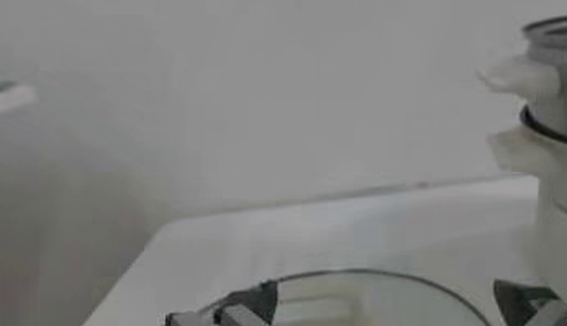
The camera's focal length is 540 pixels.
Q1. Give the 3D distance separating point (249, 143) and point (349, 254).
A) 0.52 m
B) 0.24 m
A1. B) 0.24 m

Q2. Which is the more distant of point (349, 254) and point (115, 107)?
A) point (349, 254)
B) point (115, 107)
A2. B) point (115, 107)

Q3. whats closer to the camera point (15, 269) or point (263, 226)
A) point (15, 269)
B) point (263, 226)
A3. B) point (263, 226)

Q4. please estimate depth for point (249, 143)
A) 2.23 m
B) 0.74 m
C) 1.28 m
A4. B) 0.74 m

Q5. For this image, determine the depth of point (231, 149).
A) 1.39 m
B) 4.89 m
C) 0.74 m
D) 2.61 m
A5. C) 0.74 m

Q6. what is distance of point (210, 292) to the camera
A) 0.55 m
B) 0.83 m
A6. A) 0.55 m

